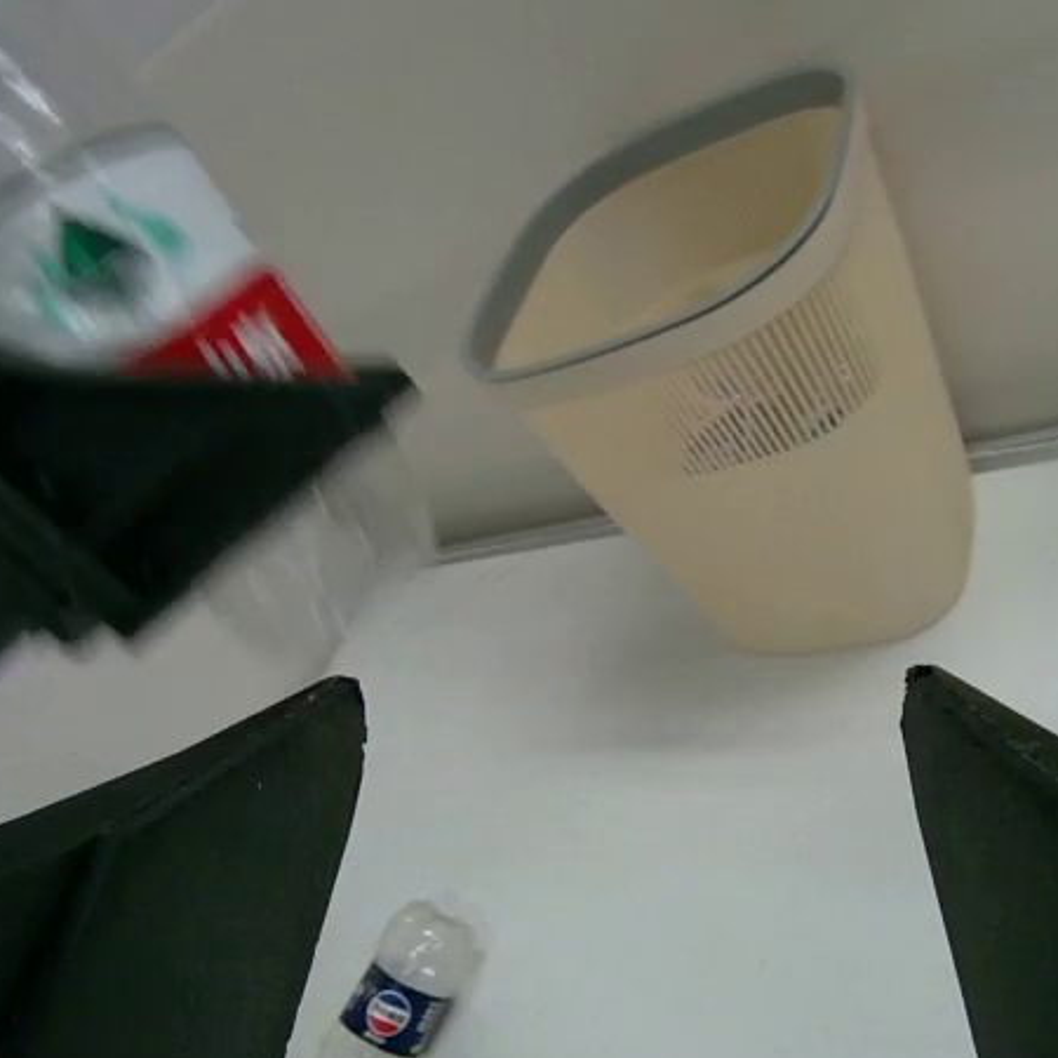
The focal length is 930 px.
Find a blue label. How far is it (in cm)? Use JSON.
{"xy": [386, 1012], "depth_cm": 58.6}
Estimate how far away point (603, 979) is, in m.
0.582
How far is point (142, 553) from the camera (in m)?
0.242
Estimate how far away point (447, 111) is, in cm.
64.3
